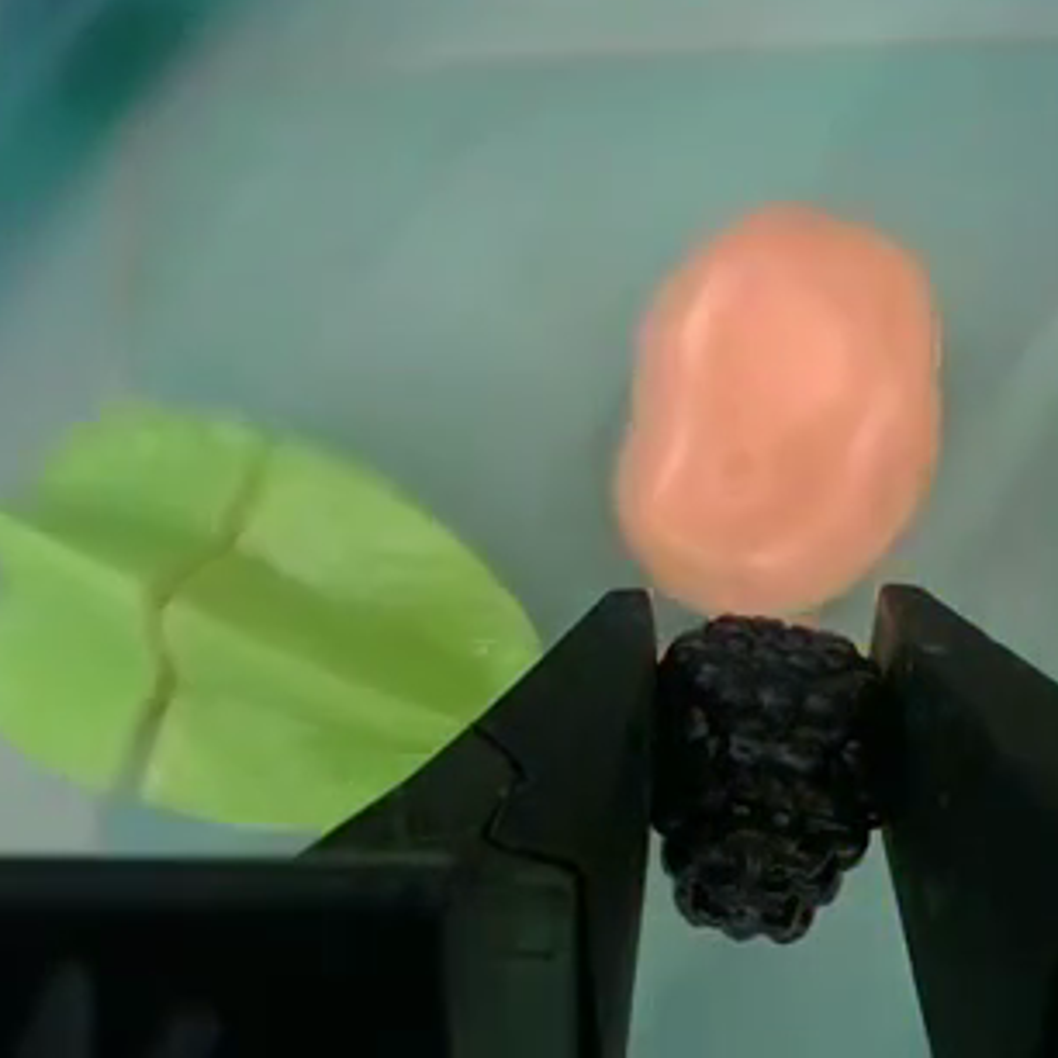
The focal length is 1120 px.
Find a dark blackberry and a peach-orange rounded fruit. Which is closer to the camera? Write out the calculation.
Dark blackberry: pixel (765, 682), depth ~ 8.9 cm
Peach-orange rounded fruit: pixel (779, 447), depth ~ 12.8 cm
Comparison: 8.9 < 12.8
Closer to the camera: dark blackberry
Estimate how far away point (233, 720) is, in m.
0.125
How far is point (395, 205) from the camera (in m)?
0.183
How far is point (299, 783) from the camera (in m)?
0.128
